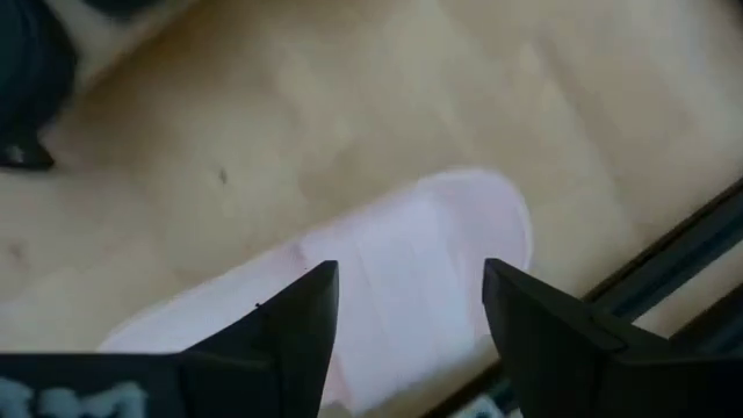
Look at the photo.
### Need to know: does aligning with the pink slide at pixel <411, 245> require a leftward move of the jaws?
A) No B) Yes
A)

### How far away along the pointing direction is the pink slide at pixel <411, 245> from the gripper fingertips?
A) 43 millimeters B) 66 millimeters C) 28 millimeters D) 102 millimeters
D)

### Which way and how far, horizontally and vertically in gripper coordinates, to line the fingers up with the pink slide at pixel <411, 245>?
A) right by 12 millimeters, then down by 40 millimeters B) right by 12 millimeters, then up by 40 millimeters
A)

